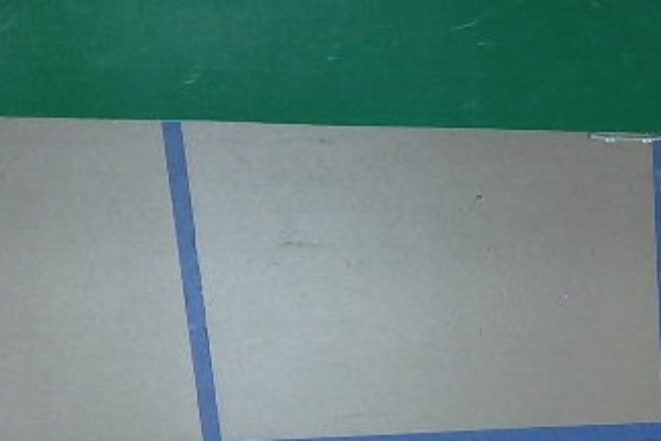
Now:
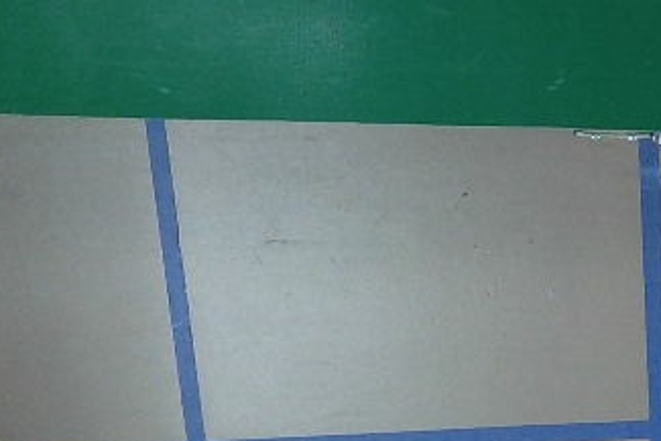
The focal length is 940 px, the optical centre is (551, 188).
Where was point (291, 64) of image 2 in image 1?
[308, 67]
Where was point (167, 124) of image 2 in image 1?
[184, 127]
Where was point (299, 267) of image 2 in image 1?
[315, 269]
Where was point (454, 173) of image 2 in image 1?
[468, 176]
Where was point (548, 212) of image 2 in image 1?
[562, 214]
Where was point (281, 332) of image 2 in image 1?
[296, 334]
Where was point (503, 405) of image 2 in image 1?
[517, 407]
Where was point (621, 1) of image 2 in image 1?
[636, 3]
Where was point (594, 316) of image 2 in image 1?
[608, 318]
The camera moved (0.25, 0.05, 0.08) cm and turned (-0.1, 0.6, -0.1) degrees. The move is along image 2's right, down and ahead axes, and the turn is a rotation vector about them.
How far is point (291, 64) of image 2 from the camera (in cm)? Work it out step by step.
Match in image 1: (308, 67)
Lens distortion: small
Without the rotation = (308, 67) rotated by (0.1, -0.6, 0.1) degrees = (298, 65)
Disparity in x = 298 - 291 = 7 px, too small to triangulate
Depth by eye ~ 39.1 cm
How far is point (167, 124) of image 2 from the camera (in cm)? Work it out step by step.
Match in image 1: (184, 127)
Lens distortion: small
Without the rotation = (184, 127) rotated by (0.1, -0.6, 0.1) degrees = (173, 124)
Disparity in x = 173 - 167 = 6 px, too small to triangulate
Depth by eye ~ 47.0 cm
